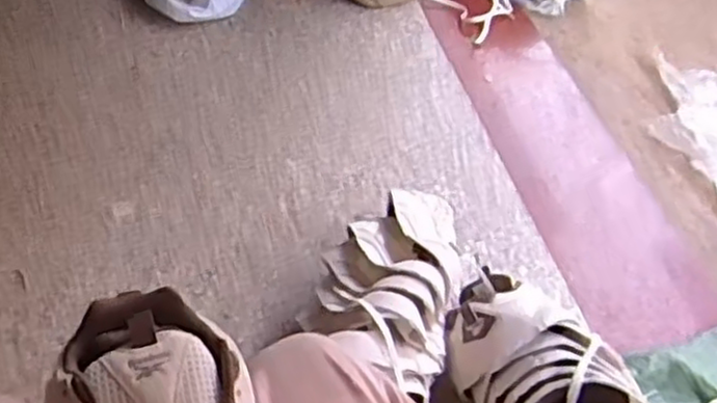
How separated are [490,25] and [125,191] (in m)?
0.841

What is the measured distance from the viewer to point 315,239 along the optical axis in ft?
3.608

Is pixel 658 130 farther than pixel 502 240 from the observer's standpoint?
Yes

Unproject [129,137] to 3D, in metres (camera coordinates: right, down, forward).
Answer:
(-0.382, -0.106, 1.180)

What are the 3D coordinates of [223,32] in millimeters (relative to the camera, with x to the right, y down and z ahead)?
(-266, -331, 1407)

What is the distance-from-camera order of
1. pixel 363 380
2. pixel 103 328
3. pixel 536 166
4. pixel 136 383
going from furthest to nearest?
pixel 536 166 → pixel 363 380 → pixel 103 328 → pixel 136 383

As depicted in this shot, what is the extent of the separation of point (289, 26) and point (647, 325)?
808 mm

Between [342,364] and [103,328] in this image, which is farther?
[342,364]

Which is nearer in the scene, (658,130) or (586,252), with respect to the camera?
(586,252)

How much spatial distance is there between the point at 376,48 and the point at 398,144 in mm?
273

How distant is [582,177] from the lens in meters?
1.295

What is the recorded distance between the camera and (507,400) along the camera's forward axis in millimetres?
872

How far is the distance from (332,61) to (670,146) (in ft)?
1.998

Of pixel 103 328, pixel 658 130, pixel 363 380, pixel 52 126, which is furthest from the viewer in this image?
pixel 658 130

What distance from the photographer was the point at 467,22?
1562mm

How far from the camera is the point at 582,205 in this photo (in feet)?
4.138

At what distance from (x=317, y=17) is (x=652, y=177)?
667 millimetres

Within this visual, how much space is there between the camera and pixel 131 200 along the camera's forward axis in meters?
1.088

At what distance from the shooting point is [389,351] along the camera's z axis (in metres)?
0.783

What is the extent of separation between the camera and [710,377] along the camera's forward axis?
3.419ft

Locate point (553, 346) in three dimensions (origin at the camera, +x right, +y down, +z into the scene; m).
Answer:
(0.210, 0.160, 0.905)

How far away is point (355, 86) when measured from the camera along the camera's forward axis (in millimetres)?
1364

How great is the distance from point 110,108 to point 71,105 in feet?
0.226
